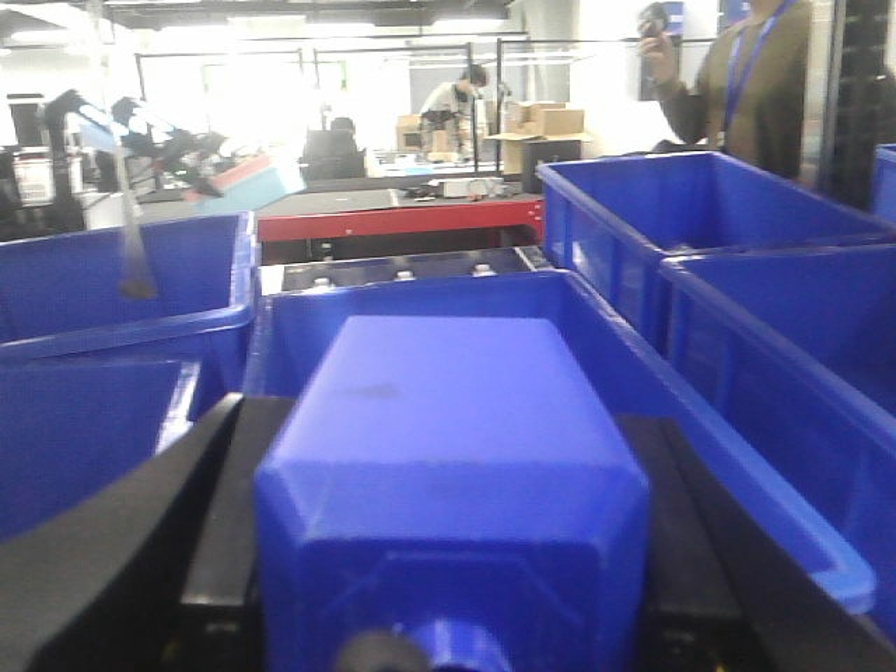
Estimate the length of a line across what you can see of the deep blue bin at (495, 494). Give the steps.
Actual size ≈ 4.2 cm
Edge pixels: (256, 494), (647, 494)
Apparent size = 647 - 256 = 391 px
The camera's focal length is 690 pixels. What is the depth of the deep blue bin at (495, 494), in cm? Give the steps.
Distance = focal length * actual size / apparent size = 690 * 4.2 / 391 = 7.4 cm
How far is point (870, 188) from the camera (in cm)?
107.4
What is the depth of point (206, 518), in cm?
9.0
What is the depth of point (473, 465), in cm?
7.5
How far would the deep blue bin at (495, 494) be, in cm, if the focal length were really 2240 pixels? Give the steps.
Distance = focal length * actual size / apparent size = 2240 * 4.2 / 391 = 24.1 cm
